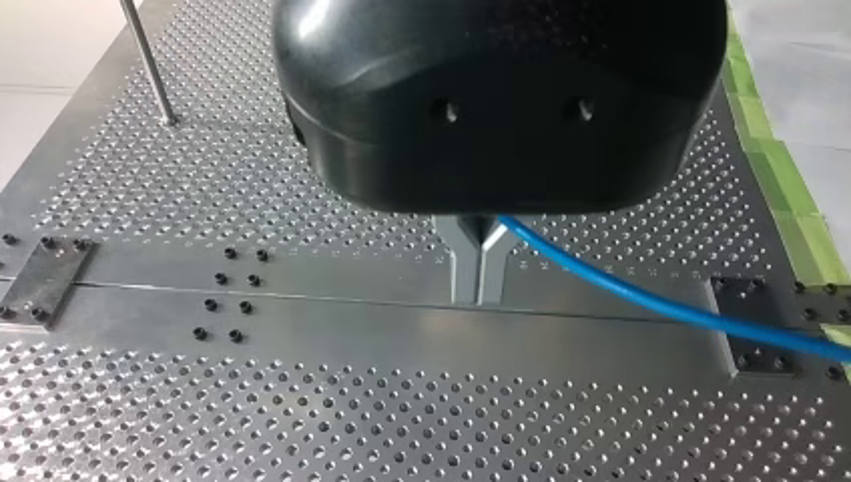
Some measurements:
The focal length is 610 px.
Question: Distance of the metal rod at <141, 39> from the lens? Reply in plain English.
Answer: In this image, the depth of the metal rod at <141, 39> is roughly 625mm.

